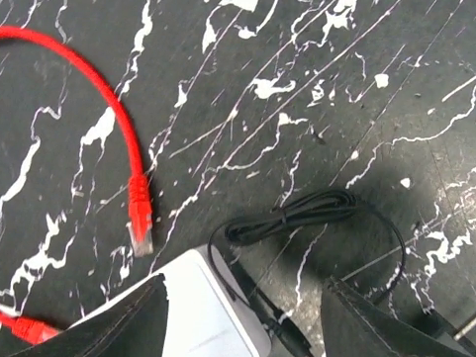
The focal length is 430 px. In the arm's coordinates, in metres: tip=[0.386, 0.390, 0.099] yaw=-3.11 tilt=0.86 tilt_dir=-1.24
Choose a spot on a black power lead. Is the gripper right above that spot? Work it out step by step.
Black power lead: pixel (328, 206)
Going straight down, the gripper lands at: (281, 254)
Offset right in the picture ≈ 0.025 m
Offset up in the picture ≈ 0.025 m
Picture right, in the arm's axes = (cos(yaw), sin(yaw)) = (cos(-3.11), sin(-3.11)) = (-1.000, -0.032)
Picture up, in the arm's axes = (-sin(yaw), cos(yaw)) = (0.032, -1.000)
Move = offset right × picture right + offset up × picture up = 0.025 × (-1.000, -0.032) + 0.025 × (0.032, -1.000) = (-0.024, -0.026) m
New position = tip + move = (0.386, 0.390) + (-0.024, -0.026) = (0.362, 0.364) m
Distance to move = √((-0.024)² + (-0.026)²) = 0.035 m
Lined up (within 0.02 m)? 0.035 ≥ 0.02, so no
